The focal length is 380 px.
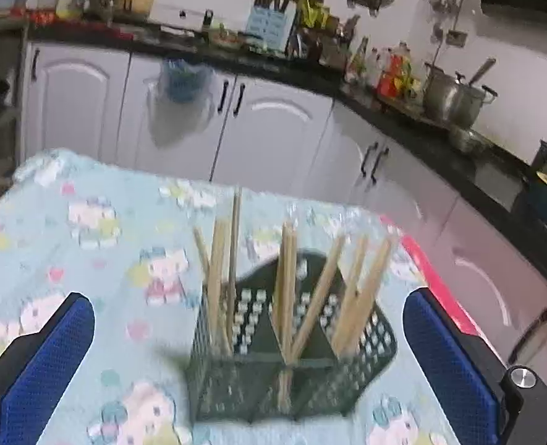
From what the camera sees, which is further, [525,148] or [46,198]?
[525,148]

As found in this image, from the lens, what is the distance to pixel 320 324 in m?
0.349

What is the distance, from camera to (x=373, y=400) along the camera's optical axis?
0.404m

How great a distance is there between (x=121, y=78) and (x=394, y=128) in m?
0.980

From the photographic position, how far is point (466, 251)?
762 millimetres

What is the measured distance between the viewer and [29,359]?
0.069 m

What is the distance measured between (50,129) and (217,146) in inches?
27.29

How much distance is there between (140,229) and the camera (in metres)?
0.558

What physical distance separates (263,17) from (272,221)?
1455 millimetres

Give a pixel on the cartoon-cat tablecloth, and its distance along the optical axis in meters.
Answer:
(96, 270), 0.451 meters

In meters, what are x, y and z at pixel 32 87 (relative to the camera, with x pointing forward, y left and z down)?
(1.187, 0.923, -0.509)

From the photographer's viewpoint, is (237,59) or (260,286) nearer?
(260,286)

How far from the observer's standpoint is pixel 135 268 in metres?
0.480

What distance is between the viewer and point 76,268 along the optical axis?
43.9cm

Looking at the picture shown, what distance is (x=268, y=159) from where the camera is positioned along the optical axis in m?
1.568

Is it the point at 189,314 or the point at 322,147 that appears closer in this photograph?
the point at 189,314

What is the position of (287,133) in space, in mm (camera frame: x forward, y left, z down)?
(1517, -60, -359)

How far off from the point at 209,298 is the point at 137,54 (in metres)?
1.221

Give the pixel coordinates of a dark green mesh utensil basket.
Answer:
[237, 388]
